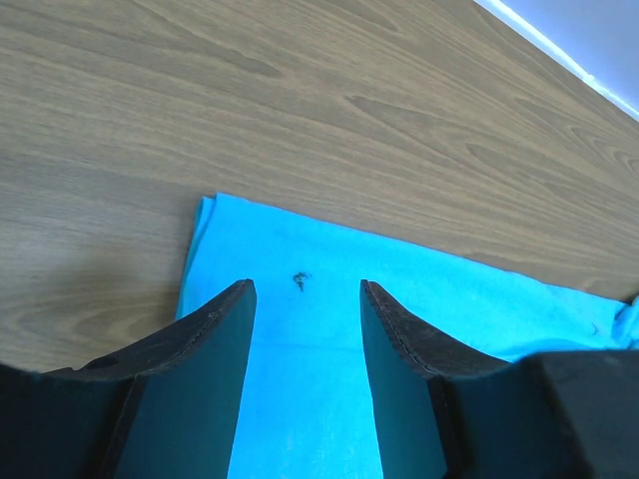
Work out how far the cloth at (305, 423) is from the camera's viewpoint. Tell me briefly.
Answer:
That's 0.237 meters.
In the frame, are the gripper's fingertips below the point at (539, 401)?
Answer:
No.
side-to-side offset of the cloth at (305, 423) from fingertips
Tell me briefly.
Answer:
Estimate: 0.005 meters to the left.
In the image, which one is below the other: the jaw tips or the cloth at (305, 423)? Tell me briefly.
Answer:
In the image, the cloth at (305, 423) is below the jaw tips.
